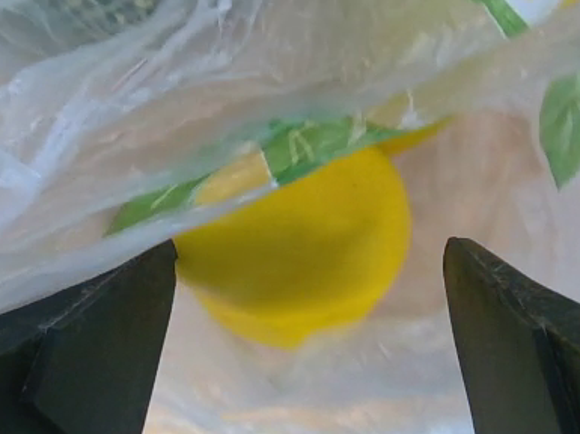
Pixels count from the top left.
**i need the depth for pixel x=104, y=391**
11.0 cm

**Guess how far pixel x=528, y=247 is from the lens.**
25.1 cm

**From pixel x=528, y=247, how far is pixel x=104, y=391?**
19.7 cm

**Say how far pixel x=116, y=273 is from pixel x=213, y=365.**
13.4 cm

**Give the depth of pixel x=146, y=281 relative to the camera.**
13.3 cm

